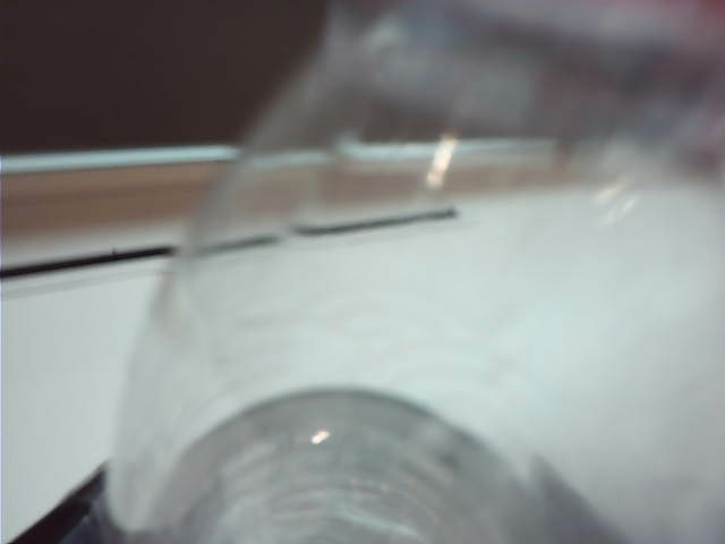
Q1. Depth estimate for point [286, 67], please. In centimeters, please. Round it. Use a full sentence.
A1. The camera is separated from point [286, 67] by 45 cm.

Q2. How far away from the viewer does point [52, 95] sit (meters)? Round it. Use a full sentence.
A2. Along the camera's viewing axis, point [52, 95] is 0.38 m out.

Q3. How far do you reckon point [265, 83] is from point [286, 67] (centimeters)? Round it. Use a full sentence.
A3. The estimated distance from point [286, 67] to point [265, 83] is 2 cm.

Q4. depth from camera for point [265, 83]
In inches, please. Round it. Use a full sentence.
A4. From where the picture was taken, point [265, 83] is about 18 in away.

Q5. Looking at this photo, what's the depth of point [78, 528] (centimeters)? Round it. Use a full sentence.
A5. Point [78, 528] appears at a camera distance of 8 cm.

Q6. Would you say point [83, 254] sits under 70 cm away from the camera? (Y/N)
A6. Y.

